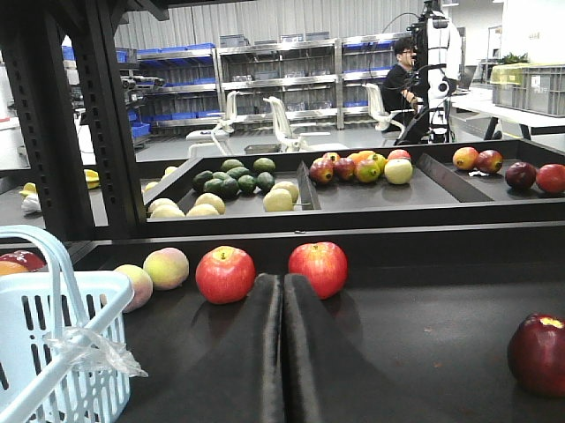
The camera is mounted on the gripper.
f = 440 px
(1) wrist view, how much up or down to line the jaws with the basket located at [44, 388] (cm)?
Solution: Down: 18.6 cm.
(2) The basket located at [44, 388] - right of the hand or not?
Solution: Nope.
